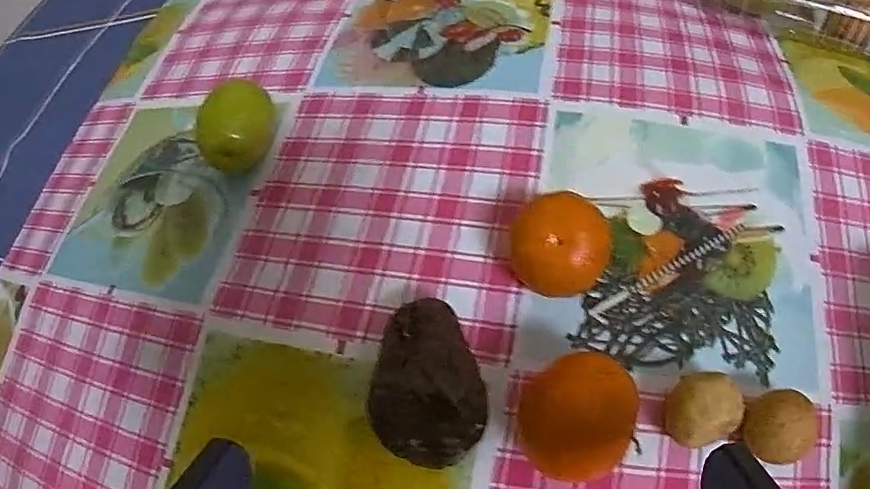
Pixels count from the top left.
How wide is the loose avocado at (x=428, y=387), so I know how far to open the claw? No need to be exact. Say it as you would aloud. thirty-seven millimetres
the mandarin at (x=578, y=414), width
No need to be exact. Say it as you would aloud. thirty-five millimetres
